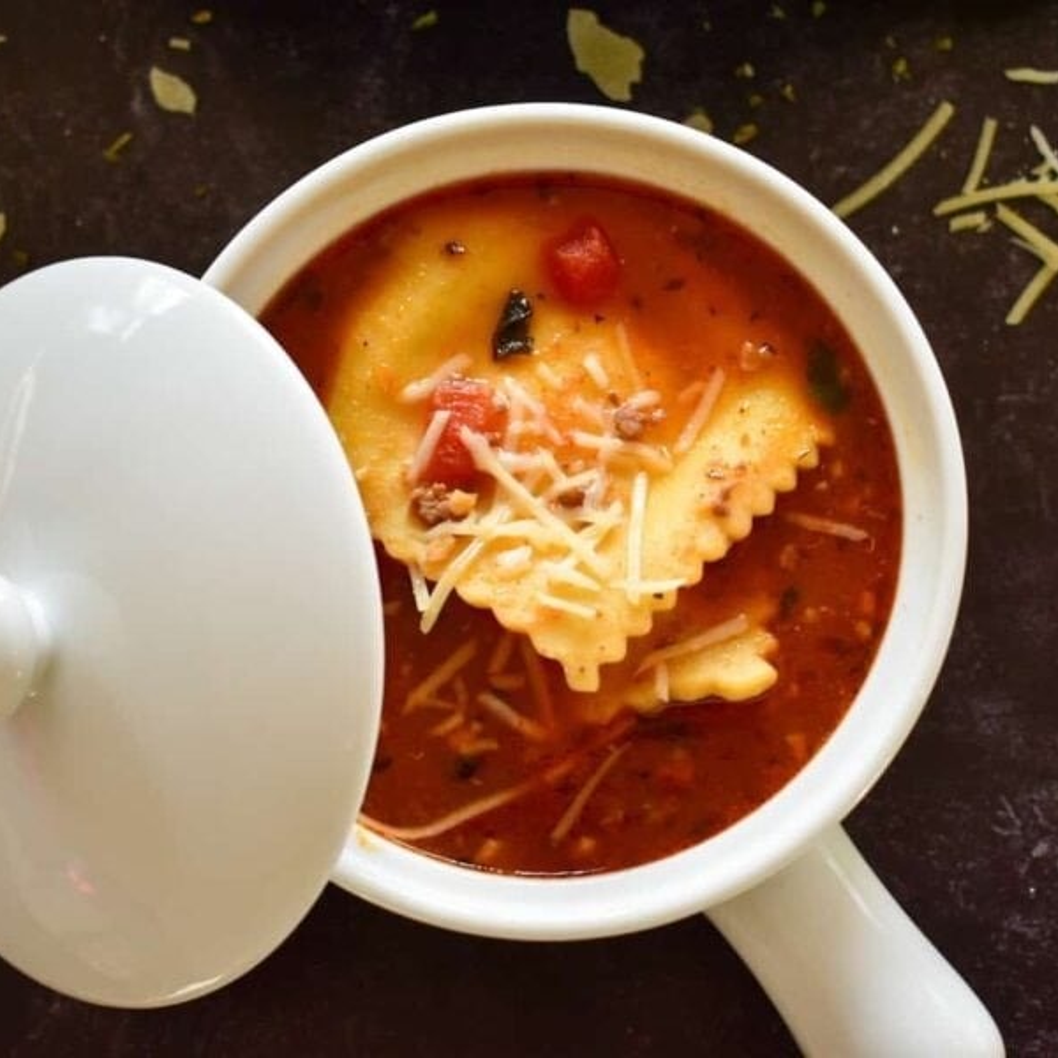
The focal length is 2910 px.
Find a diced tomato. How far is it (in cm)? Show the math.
Location: (462, 415)
Opposite edges: (447, 484), (475, 379)
Size in the image = √((475 - 447)² + (484 - 379)²) = 109 px
Actual size ≈ 1.8 cm
Distance = focal length · actual size / size in the image = 2910 · 1.8 / 109 = 48.1 cm
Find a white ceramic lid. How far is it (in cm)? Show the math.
Location: (117, 633)
Opposite edges: (90, 263), (149, 1004)
Size in the image = √((149 - 90)² + (1004 - 263)²) = 743 px
Actual size ≈ 11.5 cm
Distance = focal length · actual size / size in the image = 2910 · 11.5 / 743 = 45.0 cm
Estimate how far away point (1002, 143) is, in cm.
54.3
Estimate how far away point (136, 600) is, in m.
0.445
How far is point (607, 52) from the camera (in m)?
0.542
